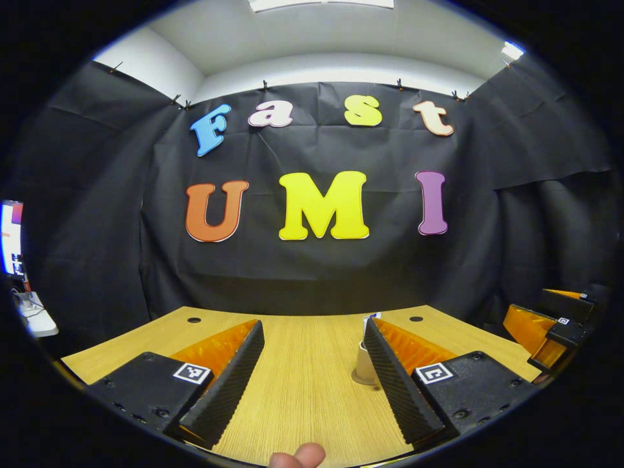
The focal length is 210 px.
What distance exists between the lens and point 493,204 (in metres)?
0.524

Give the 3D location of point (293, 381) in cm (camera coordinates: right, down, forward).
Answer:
(-3.7, 30.7, 29.1)

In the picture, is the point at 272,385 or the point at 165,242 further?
the point at 165,242

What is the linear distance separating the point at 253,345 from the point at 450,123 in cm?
96.1

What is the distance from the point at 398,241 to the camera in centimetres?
59.2

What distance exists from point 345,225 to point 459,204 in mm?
416

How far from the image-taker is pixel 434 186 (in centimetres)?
57.7

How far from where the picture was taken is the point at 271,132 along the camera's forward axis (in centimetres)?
63.2

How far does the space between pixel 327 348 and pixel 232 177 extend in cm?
64.2

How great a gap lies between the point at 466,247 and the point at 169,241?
3.400 feet

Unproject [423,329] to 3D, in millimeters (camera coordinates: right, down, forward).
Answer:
(316, 308, 470)

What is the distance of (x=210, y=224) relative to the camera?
0.633m

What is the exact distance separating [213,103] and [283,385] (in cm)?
111.9

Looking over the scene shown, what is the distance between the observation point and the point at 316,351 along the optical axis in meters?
0.412

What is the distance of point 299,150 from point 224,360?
0.661 metres

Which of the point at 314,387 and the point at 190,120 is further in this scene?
the point at 190,120

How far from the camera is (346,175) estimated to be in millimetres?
609

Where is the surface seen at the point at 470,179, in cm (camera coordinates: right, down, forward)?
(56.3, -22.8, 55.6)

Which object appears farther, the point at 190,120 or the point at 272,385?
the point at 190,120

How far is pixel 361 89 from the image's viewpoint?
0.635 metres

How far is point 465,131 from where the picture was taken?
0.560 meters
